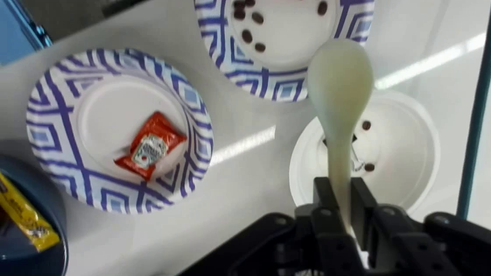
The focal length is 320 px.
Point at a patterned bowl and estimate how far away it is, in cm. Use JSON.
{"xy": [52, 135], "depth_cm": 27.1}
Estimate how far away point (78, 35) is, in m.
0.282
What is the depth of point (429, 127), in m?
0.308
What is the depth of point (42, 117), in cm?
26.0
